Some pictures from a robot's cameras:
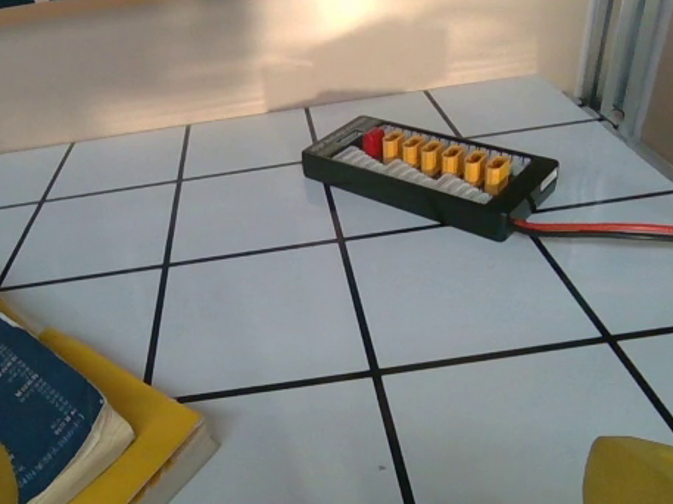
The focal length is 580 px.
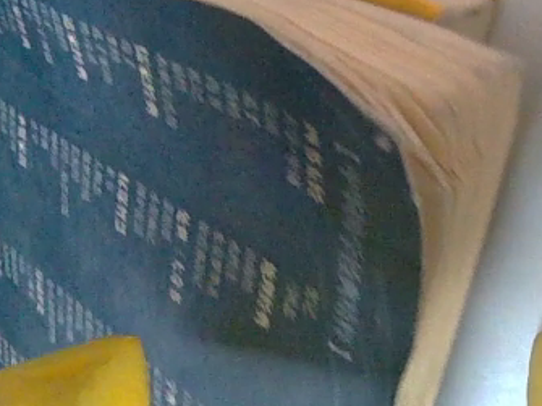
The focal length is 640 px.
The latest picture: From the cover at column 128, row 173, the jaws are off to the right as seen in the photo.
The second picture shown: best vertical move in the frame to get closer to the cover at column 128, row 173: up
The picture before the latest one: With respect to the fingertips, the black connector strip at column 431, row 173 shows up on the right side of the frame.
